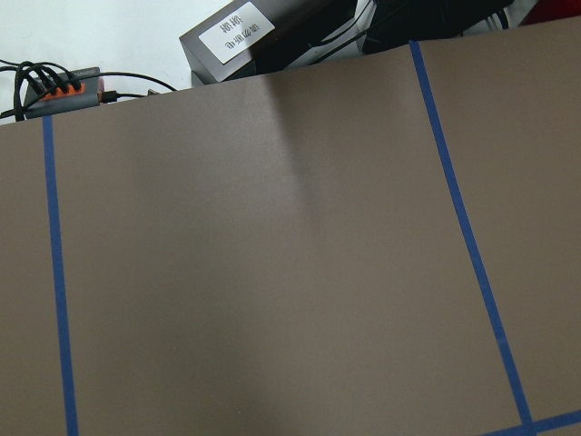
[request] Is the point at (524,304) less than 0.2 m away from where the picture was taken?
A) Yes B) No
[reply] B)
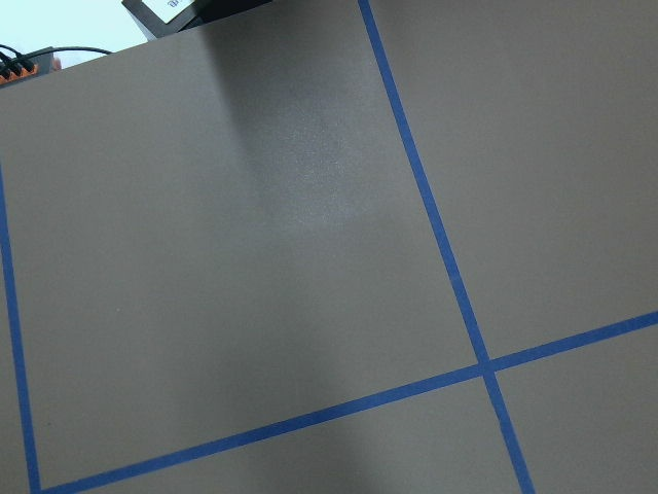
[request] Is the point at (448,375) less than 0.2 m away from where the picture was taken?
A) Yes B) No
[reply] B)
